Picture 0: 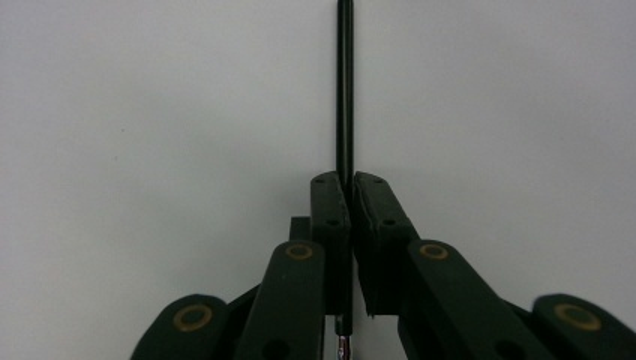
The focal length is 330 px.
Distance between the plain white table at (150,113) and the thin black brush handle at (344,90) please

2.7 inches

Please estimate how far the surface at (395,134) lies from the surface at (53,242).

4.9 inches

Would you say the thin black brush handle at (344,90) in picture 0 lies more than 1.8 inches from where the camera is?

yep

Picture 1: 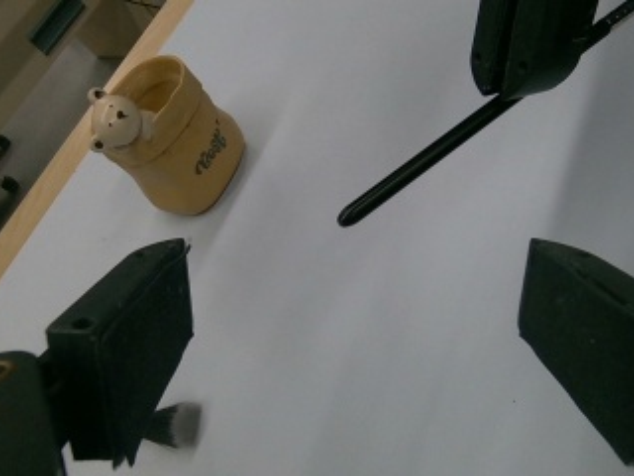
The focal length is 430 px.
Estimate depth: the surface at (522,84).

4.9 inches

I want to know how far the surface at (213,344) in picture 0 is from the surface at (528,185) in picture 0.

4.4 inches

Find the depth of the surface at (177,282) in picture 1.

3.6 inches

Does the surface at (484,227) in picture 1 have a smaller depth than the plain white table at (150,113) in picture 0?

nope

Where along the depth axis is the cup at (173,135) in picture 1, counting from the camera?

10.3 inches

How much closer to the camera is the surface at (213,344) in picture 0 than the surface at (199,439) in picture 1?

7.5 inches

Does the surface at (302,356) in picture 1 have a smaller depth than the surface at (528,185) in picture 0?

nope

